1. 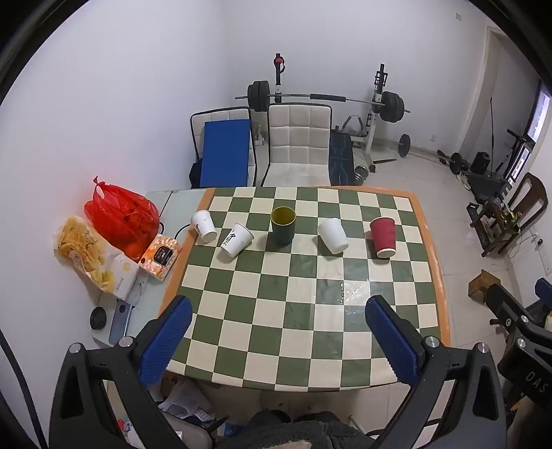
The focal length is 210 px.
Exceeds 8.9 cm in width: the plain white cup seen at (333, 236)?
Nope
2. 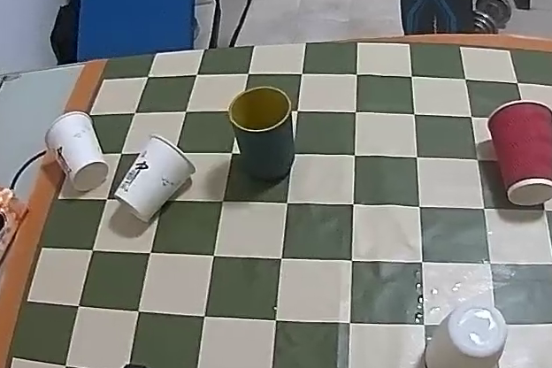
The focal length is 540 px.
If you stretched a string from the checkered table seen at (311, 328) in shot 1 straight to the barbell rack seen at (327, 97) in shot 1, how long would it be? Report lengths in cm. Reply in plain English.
Measured point to point, the checkered table seen at (311, 328) in shot 1 and the barbell rack seen at (327, 97) in shot 1 are 190.5 cm apart.
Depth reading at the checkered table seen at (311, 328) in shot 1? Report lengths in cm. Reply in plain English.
The range from the camera to the checkered table seen at (311, 328) in shot 1 is 49.5 cm.
